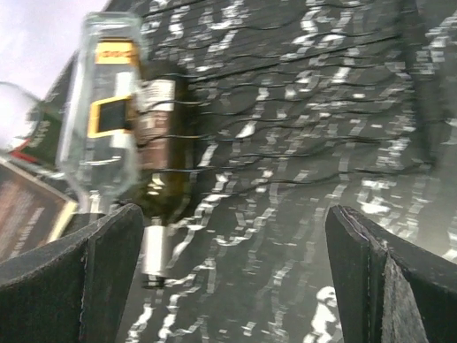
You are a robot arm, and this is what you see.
### From the camera's view, is the claim 'the dark bottle at (159,194) is not left of the wine bottle at (5,120)' mistaken?
No.

### Which sideways direction, right or left, would not bring the gripper nearer to the wine bottle at (5,120) as the camera sees it?
Right.

